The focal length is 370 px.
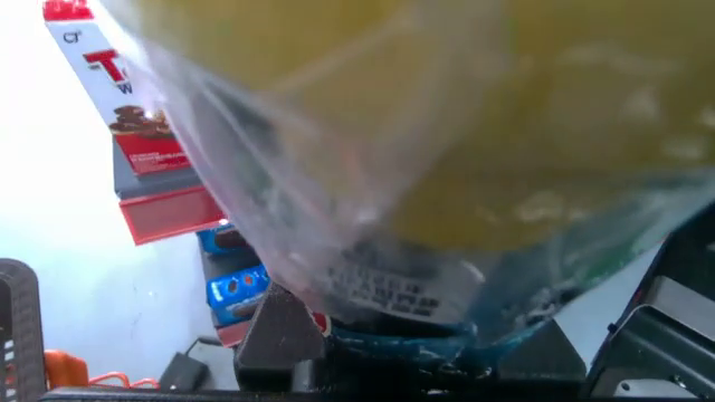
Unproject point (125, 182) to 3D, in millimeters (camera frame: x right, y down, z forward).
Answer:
(-178, -18, 280)

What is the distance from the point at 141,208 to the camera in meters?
0.280

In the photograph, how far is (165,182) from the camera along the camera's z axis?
28.9 centimetres

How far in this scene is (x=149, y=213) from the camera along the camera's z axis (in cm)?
28.6

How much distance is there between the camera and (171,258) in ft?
2.184

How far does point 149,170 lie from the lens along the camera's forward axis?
0.284 metres

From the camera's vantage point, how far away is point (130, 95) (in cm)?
22.7

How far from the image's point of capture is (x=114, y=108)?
22.9cm

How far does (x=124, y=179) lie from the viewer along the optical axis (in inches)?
11.09

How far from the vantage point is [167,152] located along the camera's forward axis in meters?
0.281
